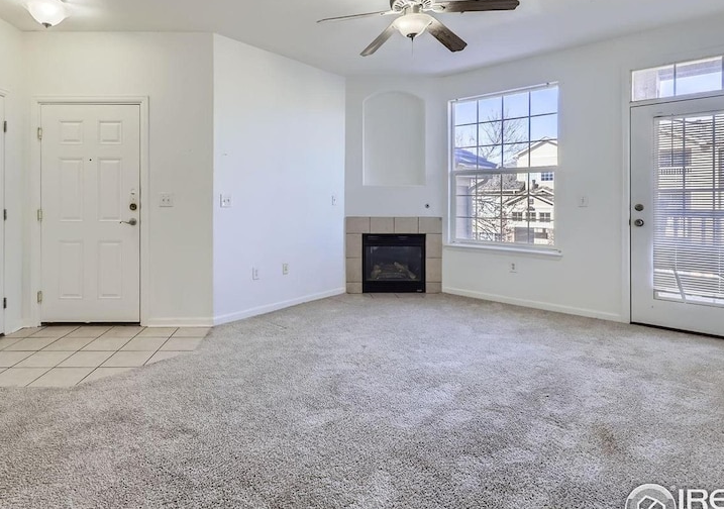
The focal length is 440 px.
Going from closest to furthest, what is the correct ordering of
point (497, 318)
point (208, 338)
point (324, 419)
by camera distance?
1. point (324, 419)
2. point (208, 338)
3. point (497, 318)

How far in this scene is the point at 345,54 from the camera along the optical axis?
3.94 meters

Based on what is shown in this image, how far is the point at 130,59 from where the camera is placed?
3.18m

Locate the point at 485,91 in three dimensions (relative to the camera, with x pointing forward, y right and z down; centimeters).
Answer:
(454, 122, -168)

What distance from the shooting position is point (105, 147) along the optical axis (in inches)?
127

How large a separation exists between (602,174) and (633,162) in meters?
0.24

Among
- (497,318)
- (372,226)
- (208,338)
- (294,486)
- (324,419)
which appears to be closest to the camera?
(294,486)

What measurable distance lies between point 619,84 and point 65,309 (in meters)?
4.95

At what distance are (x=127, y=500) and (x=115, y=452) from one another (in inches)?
13.1

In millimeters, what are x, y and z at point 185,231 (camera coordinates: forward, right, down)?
(3416, -1463, -191)

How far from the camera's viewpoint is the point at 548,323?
390 cm

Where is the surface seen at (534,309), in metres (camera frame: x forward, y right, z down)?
(4.41, 1.57, 0.49)

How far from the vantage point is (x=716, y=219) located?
3578mm

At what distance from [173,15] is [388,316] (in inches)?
117

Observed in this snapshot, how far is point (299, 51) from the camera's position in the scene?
3.82m

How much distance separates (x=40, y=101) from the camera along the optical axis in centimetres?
309

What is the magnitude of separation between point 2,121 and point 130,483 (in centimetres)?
294

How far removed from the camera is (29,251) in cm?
318

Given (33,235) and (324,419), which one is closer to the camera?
(324,419)

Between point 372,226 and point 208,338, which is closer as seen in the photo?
point 208,338

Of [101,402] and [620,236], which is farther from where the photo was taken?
[620,236]

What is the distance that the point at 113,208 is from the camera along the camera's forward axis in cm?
329

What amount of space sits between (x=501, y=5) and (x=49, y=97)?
3306 mm
